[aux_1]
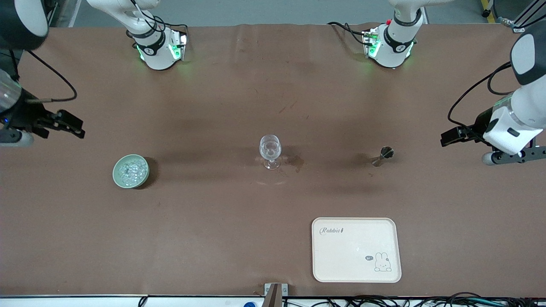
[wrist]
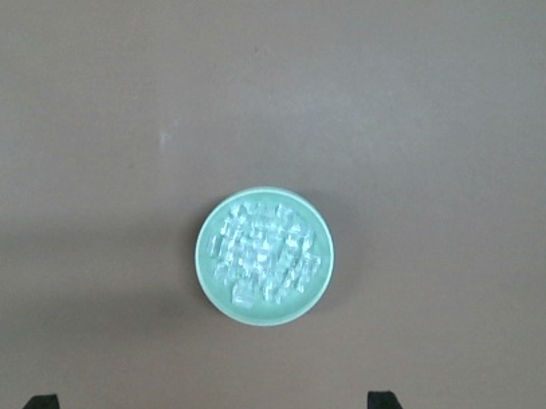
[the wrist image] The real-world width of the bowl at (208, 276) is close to 13.7 cm.
